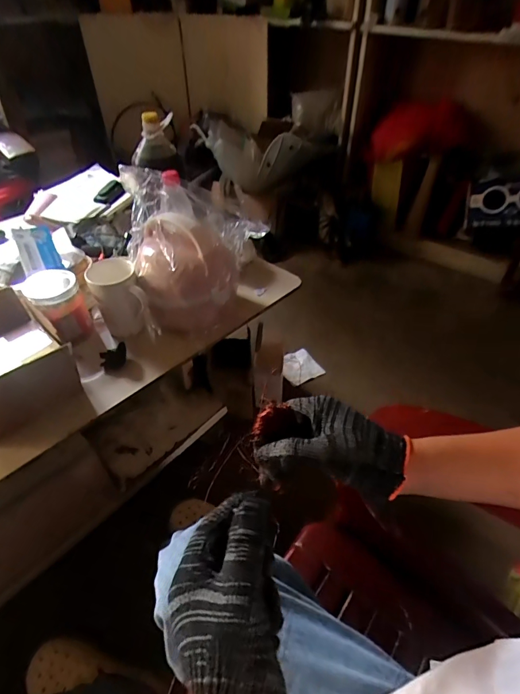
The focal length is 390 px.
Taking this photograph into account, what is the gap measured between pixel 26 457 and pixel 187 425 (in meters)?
0.47

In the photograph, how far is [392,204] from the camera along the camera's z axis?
1.67 meters

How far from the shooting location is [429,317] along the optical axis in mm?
1684

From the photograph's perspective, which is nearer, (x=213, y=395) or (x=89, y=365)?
(x=89, y=365)

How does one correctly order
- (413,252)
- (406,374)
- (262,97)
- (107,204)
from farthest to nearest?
(262,97), (406,374), (413,252), (107,204)

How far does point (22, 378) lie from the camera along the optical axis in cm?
57.6

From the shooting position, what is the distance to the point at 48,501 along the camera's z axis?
28.85 inches

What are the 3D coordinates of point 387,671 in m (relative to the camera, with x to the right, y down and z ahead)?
(0.125, 0.320, 0.376)

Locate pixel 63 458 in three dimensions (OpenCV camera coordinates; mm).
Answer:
(-361, 205, 719)

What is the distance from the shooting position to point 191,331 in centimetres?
69.7

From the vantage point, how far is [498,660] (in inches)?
10.67

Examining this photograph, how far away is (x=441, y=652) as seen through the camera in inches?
19.40

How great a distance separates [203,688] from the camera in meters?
0.21

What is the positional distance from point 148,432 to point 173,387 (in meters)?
0.13

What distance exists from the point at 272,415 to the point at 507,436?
0.21 m

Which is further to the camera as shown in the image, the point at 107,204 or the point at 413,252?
the point at 413,252

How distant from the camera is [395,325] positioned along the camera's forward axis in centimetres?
176.4

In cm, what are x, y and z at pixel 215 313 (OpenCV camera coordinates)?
(-7.7, -5.7, 68.1)

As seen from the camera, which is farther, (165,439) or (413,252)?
(413,252)

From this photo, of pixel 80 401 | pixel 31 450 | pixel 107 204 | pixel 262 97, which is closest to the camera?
pixel 31 450

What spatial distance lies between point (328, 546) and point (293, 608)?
19.3 centimetres

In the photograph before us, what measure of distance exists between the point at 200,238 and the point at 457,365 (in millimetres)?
1508

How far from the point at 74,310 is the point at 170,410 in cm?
41.1
